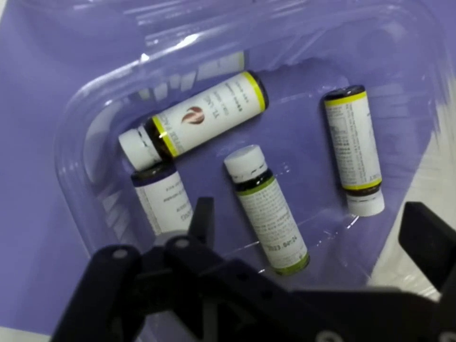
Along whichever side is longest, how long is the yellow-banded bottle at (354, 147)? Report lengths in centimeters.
8.0 centimeters

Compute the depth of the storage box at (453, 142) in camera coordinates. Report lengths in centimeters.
25.2 centimeters

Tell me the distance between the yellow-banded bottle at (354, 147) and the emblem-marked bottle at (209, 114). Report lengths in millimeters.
88 millimeters

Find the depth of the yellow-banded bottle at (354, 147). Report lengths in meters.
0.206 meters

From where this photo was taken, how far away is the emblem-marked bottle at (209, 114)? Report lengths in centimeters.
18.0 centimeters

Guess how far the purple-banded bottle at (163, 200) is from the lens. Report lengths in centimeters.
18.1 centimeters

